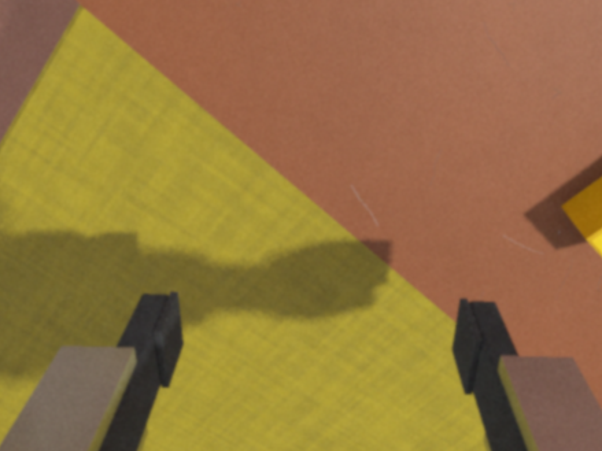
hey which is further back, the spot at pixel x=167, y=416 or the spot at pixel x=580, y=188
spot at pixel x=167, y=416
Please estimate how far the spot at pixel x=366, y=62 lies from the spot at pixel x=580, y=188. [inches] Roughly is fine. Leave out the unit.
4
depth of the spot at pixel x=277, y=144
[inches] Roughly is fine. Leave out the unit.
8
What's the camera's distance to the spot at pixel x=26, y=254 in inches? Roughly is fine. Leave out the unit.
9
